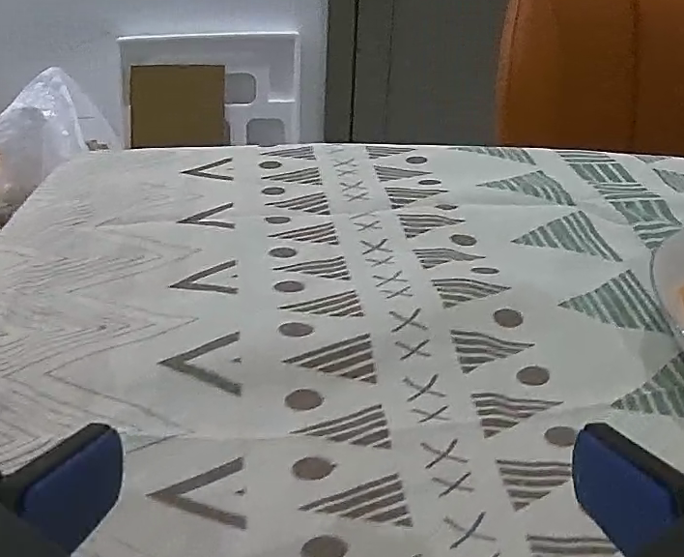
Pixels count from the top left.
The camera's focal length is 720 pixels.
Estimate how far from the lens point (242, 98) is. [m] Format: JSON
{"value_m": 1.790}
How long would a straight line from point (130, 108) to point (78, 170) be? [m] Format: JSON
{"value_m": 1.245}
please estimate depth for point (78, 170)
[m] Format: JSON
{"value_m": 0.587}
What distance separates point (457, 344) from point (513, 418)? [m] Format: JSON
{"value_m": 0.061}
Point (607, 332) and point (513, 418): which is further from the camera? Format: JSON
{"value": "point (607, 332)"}
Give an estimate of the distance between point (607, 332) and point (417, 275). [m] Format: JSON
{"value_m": 0.124}
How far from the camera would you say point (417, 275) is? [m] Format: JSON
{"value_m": 0.452}
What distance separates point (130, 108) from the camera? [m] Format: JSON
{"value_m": 1.744}
